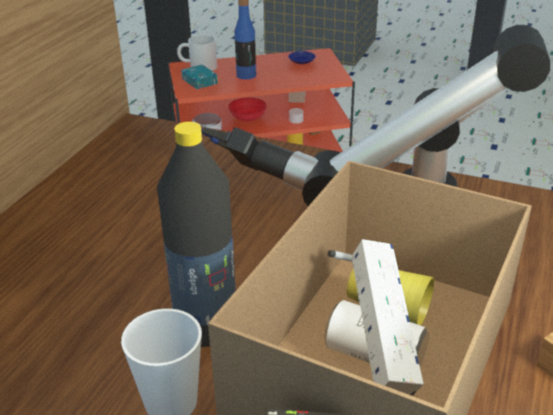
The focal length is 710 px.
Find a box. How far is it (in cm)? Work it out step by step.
Pixel: (385, 318)
Opposite edges: (363, 323), (407, 313)
Size in pixels = √((407 - 363)² + (323 - 313)²) = 45 px
Real size ≈ 5.7 cm
Distance from the camera = focal length · real size / size in pixels = 710 · 5.7 / 45 = 89.9 cm
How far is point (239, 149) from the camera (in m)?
1.195
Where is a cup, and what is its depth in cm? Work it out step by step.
Pixel: (164, 346)
Opposite edges: (128, 361), (199, 361)
Size in pixels = 199 - 128 = 71 px
Real size ≈ 8.1 cm
Distance from the camera = focal length · real size / size in pixels = 710 · 8.1 / 71 = 81.0 cm
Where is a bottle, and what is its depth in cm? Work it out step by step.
Pixel: (196, 229)
Opposite edges: (163, 236), (231, 232)
Size in pixels = √((231 - 163)² + (236 - 232)²) = 68 px
Real size ≈ 8.4 cm
Distance from the camera = focal length · real size / size in pixels = 710 · 8.4 / 68 = 87.7 cm
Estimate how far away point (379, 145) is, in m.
1.133
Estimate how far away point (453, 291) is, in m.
1.041
